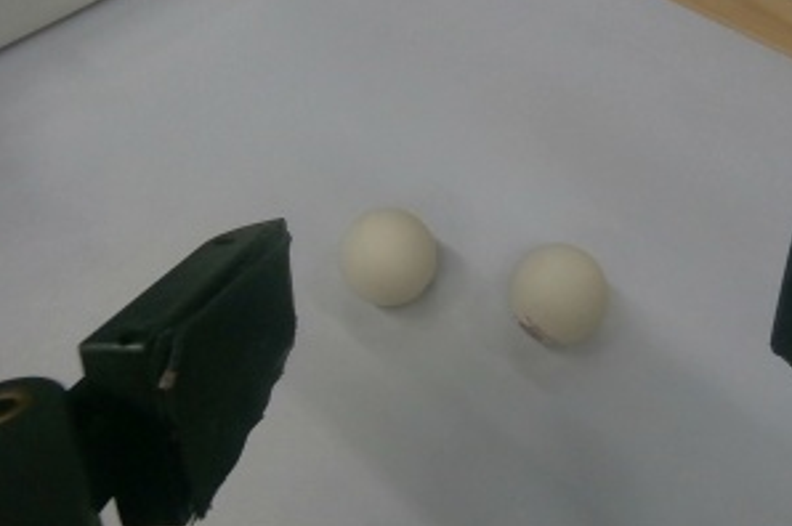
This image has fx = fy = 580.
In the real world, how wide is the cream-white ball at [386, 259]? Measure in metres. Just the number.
0.038
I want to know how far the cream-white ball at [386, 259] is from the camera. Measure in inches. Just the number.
8.7
